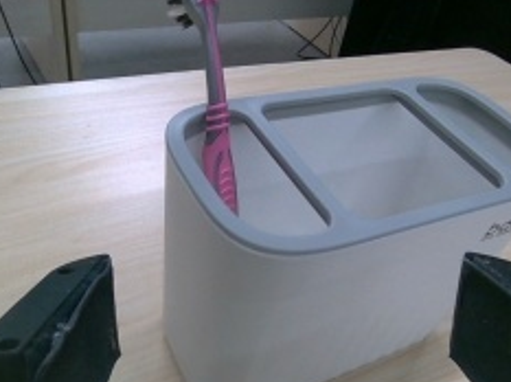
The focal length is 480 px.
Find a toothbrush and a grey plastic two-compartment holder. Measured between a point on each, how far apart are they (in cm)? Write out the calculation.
Toothbrush: at (218, 148), depth ≈ 16.9 cm
Grey plastic two-compartment holder: at (395, 176), depth ≈ 24.3 cm
Gap in the image plane ≈ 8.7 cm
Depth gap = 24.3 − 16.9 = 7.4 cm
Total distance = √(gap in the image plane² + depth gap²) = √(8.7² + 7.4²) = 11.4 cm
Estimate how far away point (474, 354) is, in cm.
9.1
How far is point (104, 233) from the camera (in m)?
0.27
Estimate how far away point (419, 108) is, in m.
0.20
